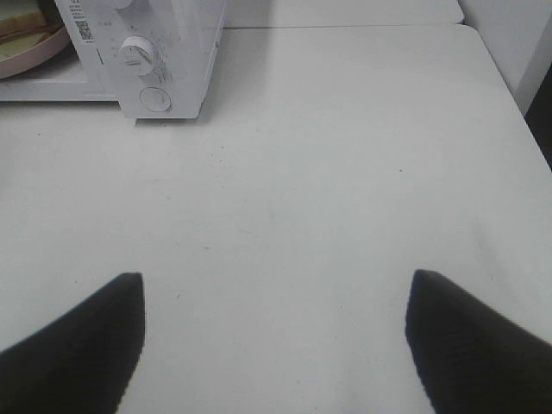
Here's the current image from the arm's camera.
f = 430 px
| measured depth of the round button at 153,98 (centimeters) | 51 |
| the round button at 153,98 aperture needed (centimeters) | 3 |
